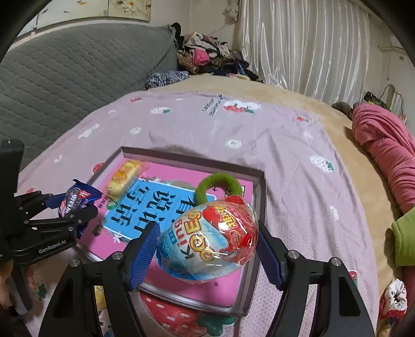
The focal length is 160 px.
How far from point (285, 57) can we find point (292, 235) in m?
2.35

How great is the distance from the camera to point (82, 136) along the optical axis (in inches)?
15.84

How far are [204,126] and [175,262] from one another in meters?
0.39

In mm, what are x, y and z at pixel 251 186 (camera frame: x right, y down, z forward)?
(79, 9, 271)

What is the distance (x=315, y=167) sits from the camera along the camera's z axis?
311 millimetres

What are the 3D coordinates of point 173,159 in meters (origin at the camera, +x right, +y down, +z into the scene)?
(-0.063, -0.043, 0.302)

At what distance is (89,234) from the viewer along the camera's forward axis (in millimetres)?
198

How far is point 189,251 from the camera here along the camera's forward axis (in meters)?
0.08

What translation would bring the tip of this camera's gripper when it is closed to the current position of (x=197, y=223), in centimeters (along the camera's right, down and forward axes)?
(-0.5, -1.3, -4.1)

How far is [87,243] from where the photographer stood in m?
0.19

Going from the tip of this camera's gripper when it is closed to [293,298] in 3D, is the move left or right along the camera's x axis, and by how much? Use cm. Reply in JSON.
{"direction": "right", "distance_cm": 3.2}

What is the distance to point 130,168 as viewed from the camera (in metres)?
0.27

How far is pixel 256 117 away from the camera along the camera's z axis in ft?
1.58

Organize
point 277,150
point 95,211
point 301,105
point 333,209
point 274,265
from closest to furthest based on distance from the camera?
point 274,265 → point 95,211 → point 333,209 → point 277,150 → point 301,105

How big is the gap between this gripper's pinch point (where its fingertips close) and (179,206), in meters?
0.12

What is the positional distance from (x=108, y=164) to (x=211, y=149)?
22.2 cm

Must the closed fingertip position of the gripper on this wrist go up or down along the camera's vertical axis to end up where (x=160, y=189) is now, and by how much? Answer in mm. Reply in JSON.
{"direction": "up", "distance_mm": 23}

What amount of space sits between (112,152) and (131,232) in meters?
0.23

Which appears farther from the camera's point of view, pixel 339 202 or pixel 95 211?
pixel 339 202

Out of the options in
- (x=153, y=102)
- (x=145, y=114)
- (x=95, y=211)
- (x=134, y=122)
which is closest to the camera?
(x=95, y=211)

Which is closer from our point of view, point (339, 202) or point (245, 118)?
point (339, 202)

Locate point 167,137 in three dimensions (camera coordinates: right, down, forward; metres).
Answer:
(-0.093, -0.105, 0.368)

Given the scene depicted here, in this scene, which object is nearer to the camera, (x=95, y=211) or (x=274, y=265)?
(x=274, y=265)

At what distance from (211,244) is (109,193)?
0.779ft

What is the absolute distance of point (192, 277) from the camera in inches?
3.21

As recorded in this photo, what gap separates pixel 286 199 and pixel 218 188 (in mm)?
122

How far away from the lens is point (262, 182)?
0.830 feet
